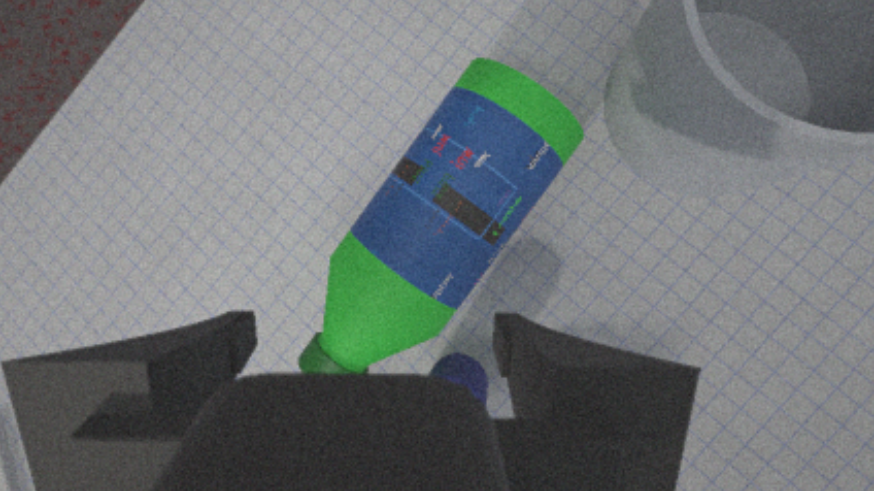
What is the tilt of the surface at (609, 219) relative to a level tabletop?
0 deg.

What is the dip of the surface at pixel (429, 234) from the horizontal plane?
9 deg.

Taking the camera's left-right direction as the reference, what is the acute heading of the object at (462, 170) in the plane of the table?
53 deg.

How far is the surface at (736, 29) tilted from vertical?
90 deg.

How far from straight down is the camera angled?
8 deg.

